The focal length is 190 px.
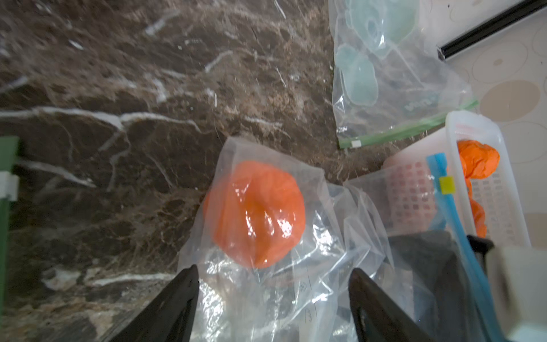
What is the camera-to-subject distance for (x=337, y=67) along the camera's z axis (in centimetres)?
28.0

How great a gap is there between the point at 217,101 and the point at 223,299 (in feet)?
0.556

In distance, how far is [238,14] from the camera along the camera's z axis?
0.220m

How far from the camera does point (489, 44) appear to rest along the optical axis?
1.876 feet

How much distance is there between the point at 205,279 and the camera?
0.516ft

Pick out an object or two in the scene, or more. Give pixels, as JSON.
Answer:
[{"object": "zip-top bag", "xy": [298, 298]}, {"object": "yellow slider", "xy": [446, 185]}]

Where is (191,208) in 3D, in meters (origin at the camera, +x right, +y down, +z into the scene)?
(-0.068, 0.030, 0.163)

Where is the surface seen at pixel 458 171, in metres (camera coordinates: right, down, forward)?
(0.203, 0.002, 0.207)

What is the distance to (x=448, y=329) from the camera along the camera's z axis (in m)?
0.137

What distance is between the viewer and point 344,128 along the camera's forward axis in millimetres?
275

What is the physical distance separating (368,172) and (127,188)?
1.001ft

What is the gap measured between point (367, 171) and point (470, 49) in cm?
67.6

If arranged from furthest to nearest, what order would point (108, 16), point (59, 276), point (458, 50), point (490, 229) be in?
point (458, 50), point (490, 229), point (108, 16), point (59, 276)

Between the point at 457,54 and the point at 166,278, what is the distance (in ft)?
3.124

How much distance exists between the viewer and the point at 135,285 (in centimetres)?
13.7

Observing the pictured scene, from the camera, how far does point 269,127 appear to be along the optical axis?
0.217 meters

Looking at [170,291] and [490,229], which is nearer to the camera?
[170,291]

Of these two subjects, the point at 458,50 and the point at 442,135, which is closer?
the point at 442,135
